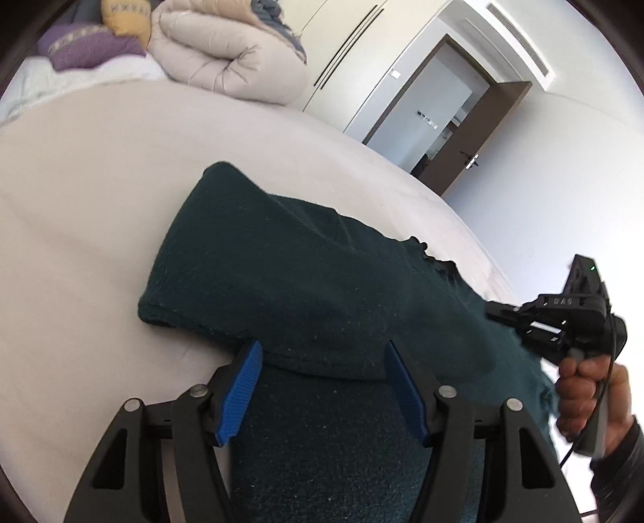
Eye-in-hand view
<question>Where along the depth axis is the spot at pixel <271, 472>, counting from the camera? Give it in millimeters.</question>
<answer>80 mm</answer>
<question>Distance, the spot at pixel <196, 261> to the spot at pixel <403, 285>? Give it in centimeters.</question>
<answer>18.2 cm</answer>
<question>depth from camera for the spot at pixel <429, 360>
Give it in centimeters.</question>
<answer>18.3 cm</answer>
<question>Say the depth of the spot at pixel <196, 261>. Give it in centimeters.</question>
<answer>12.2 cm</answer>
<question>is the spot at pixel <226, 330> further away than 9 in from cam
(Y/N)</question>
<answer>N</answer>
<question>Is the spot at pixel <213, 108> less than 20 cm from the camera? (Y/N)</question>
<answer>N</answer>
